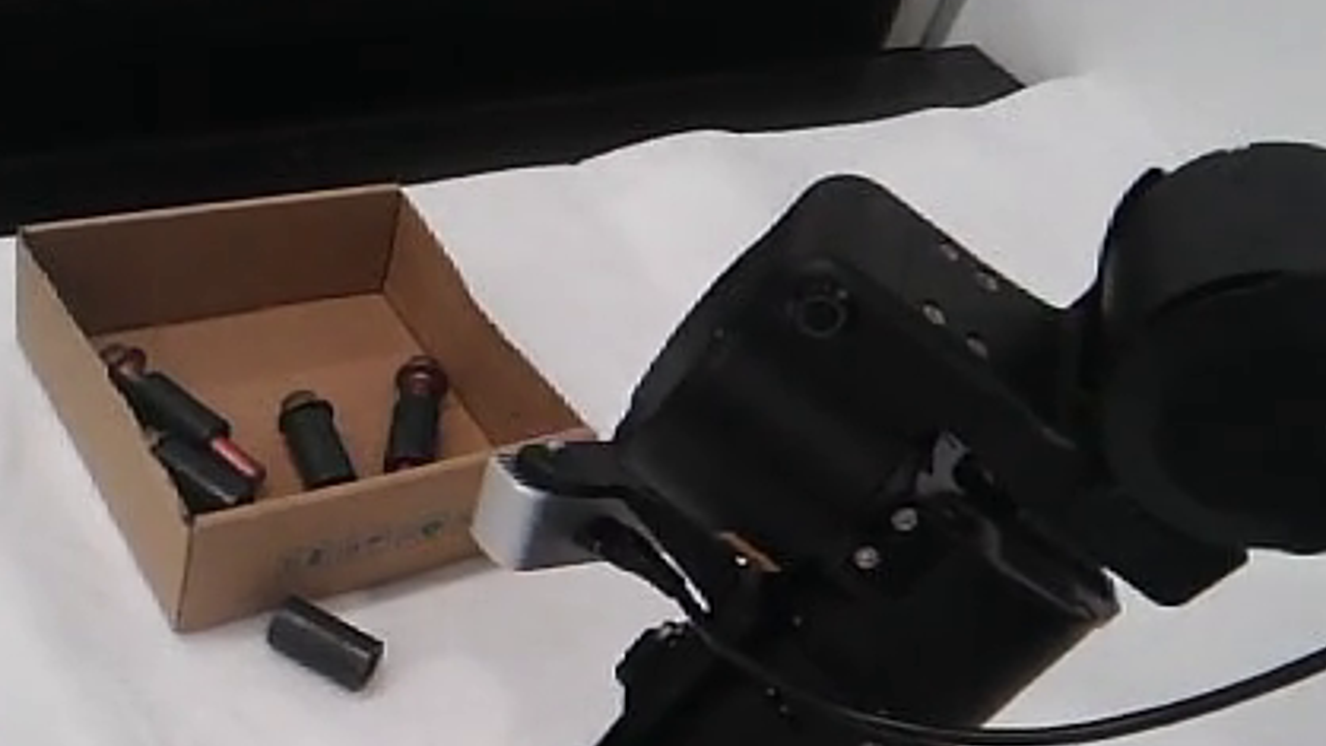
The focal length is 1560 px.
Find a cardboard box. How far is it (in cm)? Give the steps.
Position in the image: (249, 299)
Edges: (75, 438), (496, 333)
Span in pixels = sqrt((496 - 75)^2 + (438 - 333)^2) = 434 px
Actual span ≈ 15.5 cm
Depth = focal length * actual span / span in pixels = 1560 * 15.5 / 434 = 55.7 cm
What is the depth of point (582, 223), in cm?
70.3
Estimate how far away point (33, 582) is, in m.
0.49
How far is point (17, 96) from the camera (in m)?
0.64
